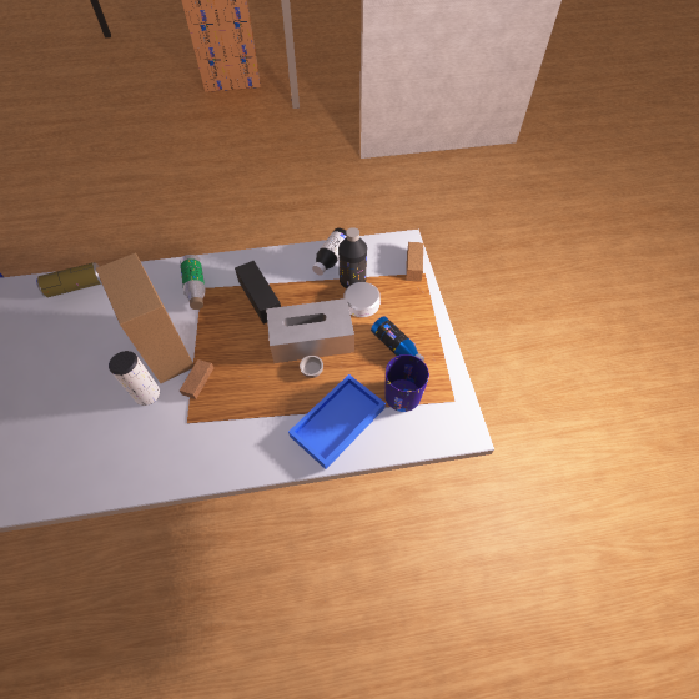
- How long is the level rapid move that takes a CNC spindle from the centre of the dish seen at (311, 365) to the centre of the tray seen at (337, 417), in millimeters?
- 135 mm
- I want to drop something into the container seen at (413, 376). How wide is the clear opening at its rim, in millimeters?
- 81 mm
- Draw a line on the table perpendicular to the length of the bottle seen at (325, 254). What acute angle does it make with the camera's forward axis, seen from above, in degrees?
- 63°
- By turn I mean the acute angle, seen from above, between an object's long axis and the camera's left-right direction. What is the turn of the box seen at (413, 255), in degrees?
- 85°
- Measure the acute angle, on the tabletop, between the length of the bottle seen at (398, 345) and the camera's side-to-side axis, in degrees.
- 51°
